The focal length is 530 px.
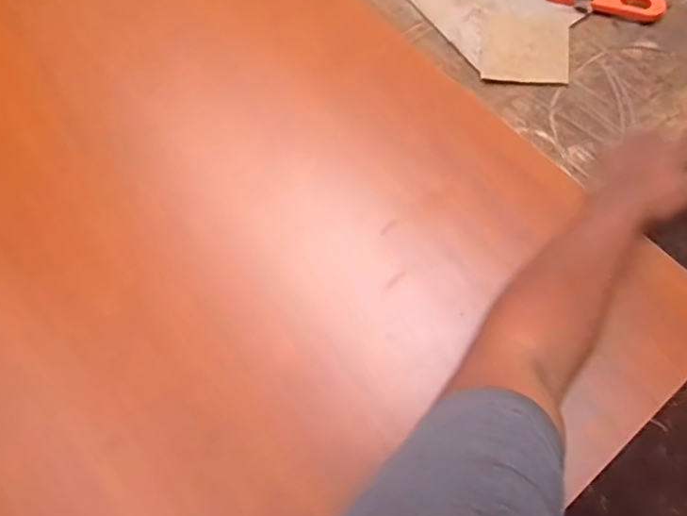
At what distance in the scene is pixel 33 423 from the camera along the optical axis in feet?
1.807

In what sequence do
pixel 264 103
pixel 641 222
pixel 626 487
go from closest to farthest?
pixel 641 222
pixel 264 103
pixel 626 487

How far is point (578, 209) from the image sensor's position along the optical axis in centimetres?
53.8

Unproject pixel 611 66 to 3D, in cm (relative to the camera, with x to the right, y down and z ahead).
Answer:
(35.1, -25.0, 67.0)

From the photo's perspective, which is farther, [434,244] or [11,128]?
[11,128]

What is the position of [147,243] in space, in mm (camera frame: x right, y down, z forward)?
(-221, -16, 621)

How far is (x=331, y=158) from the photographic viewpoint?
62.8 cm

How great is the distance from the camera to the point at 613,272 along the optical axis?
0.446 meters

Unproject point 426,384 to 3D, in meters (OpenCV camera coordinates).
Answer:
(0.086, 0.129, 0.529)

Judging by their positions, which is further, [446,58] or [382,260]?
[446,58]

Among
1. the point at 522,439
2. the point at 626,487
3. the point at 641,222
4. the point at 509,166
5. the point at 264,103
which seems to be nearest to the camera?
the point at 522,439

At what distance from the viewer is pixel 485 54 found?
695 millimetres

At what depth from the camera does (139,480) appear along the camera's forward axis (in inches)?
20.84

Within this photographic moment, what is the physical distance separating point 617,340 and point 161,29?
0.667 m

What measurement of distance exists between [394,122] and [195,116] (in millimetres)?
247

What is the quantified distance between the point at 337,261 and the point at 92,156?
13.25 inches

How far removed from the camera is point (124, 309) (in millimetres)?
592

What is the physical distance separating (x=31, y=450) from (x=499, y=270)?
1.652 ft

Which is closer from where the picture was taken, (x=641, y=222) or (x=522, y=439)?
(x=522, y=439)

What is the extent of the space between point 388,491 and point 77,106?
65.2 centimetres

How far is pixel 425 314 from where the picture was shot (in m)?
0.549

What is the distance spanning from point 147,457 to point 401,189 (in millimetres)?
385

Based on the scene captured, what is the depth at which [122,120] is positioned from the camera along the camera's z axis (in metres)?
0.686
